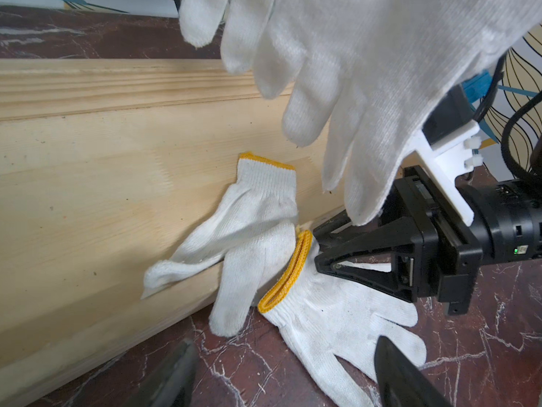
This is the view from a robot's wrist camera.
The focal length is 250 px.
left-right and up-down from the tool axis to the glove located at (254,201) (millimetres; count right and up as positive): -33, -28
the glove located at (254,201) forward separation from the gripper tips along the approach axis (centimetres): 18
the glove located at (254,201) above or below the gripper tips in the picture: above
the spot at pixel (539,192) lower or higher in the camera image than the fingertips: higher
